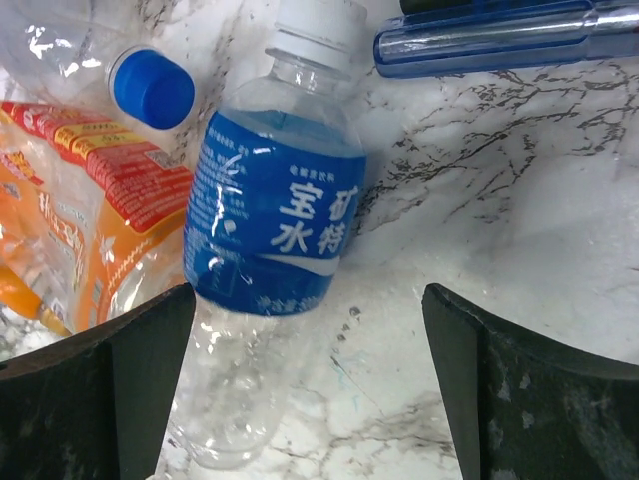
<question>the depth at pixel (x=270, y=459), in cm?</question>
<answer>26.9 centimetres, roughly.</answer>
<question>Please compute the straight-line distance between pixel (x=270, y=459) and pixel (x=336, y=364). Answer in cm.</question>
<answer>~10.7 centimetres</answer>
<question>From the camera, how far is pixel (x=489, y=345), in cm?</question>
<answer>Estimated at 9.0 centimetres.</answer>
